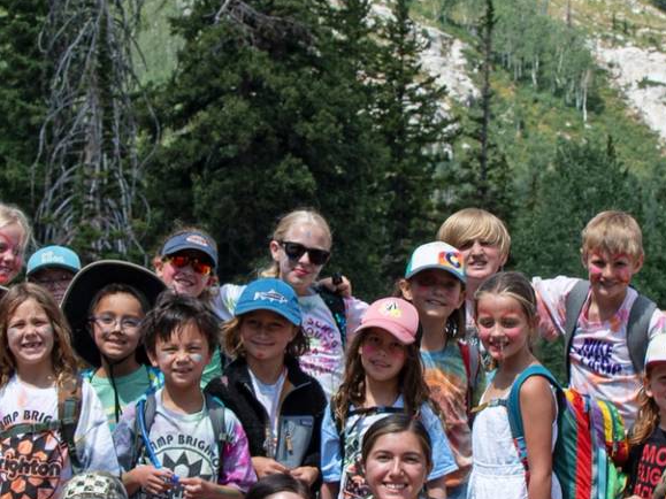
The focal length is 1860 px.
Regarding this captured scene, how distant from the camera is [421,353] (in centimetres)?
734

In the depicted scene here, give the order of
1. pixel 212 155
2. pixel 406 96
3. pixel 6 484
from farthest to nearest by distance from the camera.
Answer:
pixel 406 96
pixel 212 155
pixel 6 484

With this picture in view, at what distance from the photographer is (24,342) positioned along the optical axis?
697cm

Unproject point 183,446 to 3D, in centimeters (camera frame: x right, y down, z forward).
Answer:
(-56, 73, 687)

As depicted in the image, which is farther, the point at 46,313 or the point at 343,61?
the point at 343,61

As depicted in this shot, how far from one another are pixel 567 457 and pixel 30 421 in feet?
6.58

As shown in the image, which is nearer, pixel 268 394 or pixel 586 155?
pixel 268 394

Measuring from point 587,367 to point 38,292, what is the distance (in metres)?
2.14

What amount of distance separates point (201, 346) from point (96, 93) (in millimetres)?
13943

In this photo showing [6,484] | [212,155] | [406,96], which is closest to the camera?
[6,484]

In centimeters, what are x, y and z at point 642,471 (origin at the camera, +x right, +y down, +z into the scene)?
(114, 82, 680)

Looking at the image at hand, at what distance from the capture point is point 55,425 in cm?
685

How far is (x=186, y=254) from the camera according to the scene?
7.47 meters

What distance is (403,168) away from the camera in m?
60.9

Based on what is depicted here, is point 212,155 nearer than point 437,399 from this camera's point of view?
No

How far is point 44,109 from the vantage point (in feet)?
144

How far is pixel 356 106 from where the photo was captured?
47.2 meters

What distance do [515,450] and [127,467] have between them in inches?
57.1

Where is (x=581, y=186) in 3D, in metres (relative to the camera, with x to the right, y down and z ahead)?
(8.29, -2.08, 62.13)

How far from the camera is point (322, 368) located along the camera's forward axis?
7.75 metres

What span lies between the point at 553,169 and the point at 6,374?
65.3 m

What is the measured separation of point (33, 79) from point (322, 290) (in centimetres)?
4533

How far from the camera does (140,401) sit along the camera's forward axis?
7.00 meters
